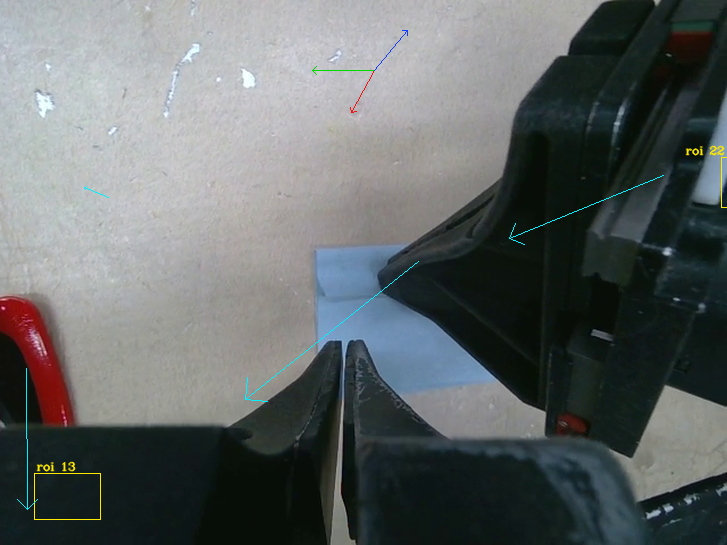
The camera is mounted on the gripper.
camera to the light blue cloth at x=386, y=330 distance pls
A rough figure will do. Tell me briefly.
Looks like 19 centimetres.
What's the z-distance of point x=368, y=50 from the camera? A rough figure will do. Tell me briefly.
Looks like 18 centimetres.
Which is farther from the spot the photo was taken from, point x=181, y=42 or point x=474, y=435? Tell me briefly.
Point x=474, y=435 is farther.
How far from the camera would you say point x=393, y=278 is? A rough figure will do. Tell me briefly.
17 centimetres.
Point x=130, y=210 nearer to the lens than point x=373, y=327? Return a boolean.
true
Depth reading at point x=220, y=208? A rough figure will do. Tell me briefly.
I'd say 17 centimetres.
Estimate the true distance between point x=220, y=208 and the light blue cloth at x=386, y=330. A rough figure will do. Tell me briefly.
Around 9 centimetres.
